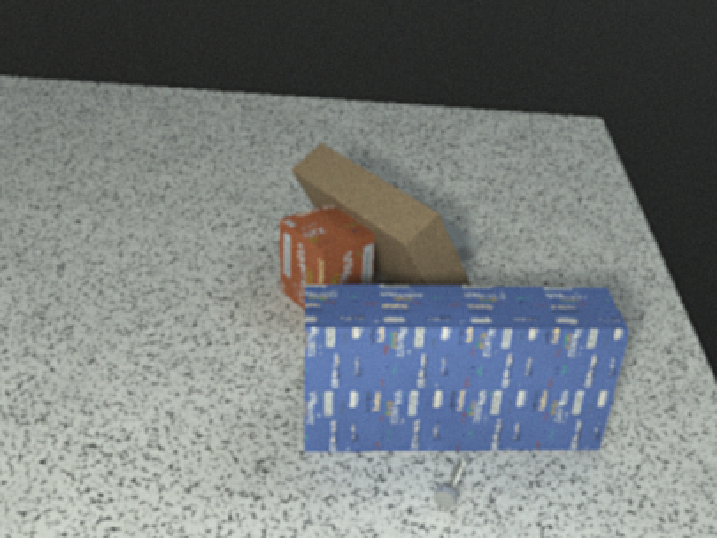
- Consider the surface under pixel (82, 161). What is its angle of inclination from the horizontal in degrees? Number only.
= 0
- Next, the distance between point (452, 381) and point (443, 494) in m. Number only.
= 0.07
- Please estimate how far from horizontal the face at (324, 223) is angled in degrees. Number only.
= 0
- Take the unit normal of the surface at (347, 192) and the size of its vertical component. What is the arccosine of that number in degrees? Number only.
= 31
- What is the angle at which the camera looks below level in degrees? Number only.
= 31
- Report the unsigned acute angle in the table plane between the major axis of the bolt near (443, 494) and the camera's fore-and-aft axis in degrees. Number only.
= 22
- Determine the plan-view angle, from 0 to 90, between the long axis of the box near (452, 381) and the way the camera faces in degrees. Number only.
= 86
